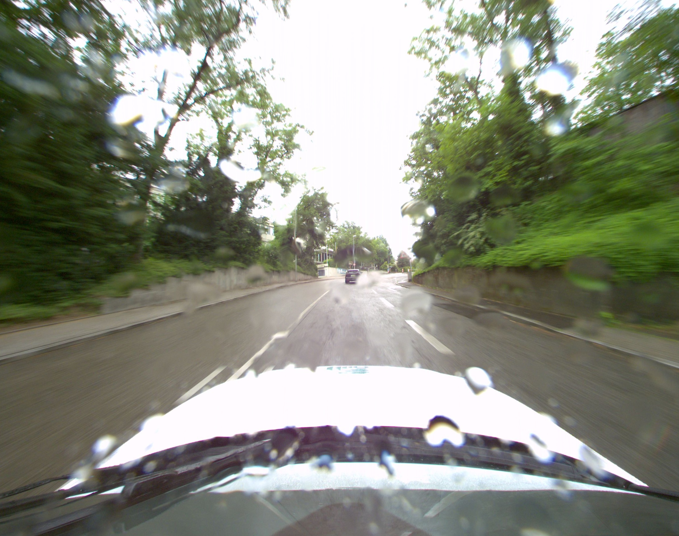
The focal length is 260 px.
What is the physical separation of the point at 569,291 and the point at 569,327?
161 cm

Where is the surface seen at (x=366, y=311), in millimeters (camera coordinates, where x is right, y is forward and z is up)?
(978, 9392, -1550)

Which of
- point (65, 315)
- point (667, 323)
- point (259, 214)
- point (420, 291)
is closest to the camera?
point (667, 323)

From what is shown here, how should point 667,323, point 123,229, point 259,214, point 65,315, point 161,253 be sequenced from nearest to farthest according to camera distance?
point 667,323 → point 65,315 → point 123,229 → point 161,253 → point 259,214

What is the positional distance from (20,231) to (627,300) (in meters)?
15.4

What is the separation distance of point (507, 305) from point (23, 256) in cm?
1491

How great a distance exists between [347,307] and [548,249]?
22.7ft

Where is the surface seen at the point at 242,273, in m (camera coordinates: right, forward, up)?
(-7.57, 20.60, -0.45)

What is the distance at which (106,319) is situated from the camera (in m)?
8.07

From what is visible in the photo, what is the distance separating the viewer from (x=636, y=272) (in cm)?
599

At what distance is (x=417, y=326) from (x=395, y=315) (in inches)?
68.7

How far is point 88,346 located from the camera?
220 inches

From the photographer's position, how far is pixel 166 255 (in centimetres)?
1410

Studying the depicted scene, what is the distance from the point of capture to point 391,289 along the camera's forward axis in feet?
63.0

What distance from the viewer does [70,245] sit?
338 inches

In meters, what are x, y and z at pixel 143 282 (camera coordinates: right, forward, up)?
(-7.95, 10.75, -0.59)

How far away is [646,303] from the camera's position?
585 centimetres

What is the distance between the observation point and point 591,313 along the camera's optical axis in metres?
6.51

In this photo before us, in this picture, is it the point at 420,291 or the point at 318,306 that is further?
the point at 420,291

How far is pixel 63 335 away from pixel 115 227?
19.4ft

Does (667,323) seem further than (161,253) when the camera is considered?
No

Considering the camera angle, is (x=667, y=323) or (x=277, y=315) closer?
(x=667, y=323)

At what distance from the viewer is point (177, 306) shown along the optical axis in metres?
10.7
